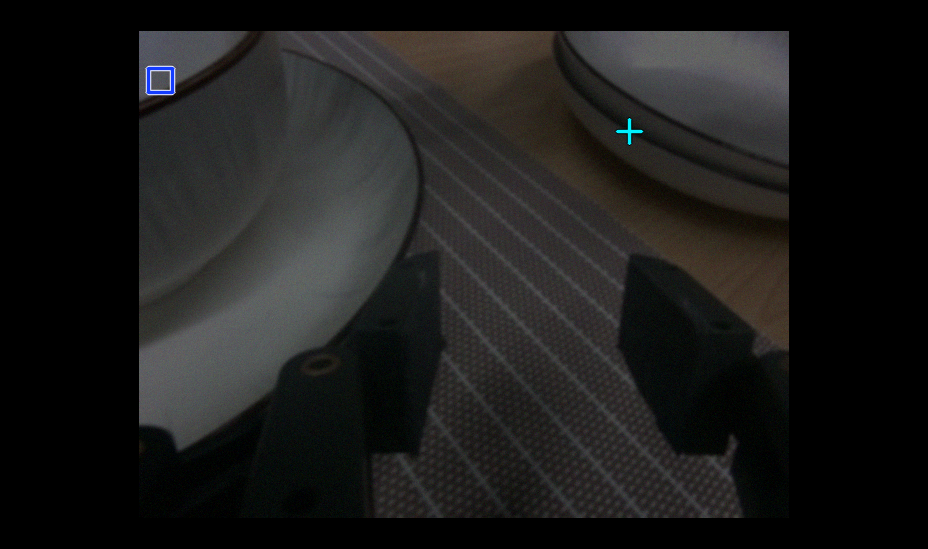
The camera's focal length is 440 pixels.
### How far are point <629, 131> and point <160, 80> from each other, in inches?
approx. 6 inches

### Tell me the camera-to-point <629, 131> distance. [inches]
approx. 6 inches

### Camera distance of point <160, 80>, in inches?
approx. 5 inches

